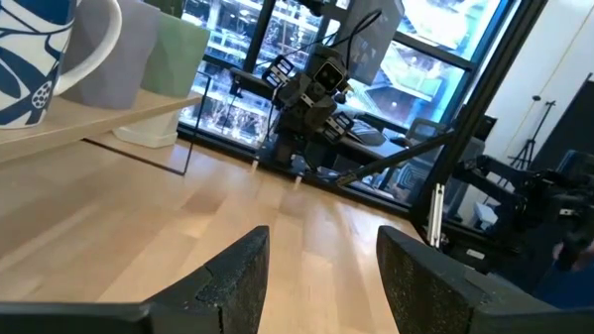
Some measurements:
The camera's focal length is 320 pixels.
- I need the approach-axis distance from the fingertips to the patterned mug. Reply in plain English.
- 9.1 cm from the fingertips.
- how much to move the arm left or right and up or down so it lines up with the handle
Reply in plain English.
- That's 16.7 cm left and 4.7 cm up.
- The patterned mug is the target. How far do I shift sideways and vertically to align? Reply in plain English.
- 15.5 cm left and 7.5 cm up should do it.
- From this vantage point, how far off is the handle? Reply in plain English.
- The camera is 22.3 cm from the handle.
